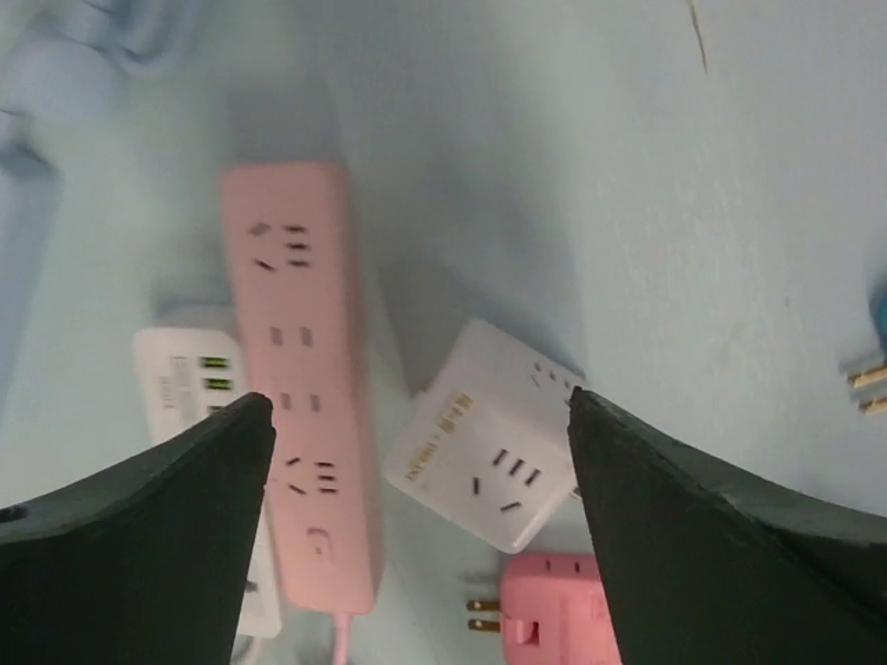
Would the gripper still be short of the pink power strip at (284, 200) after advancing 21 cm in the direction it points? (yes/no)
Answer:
no
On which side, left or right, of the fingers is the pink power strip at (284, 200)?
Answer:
left
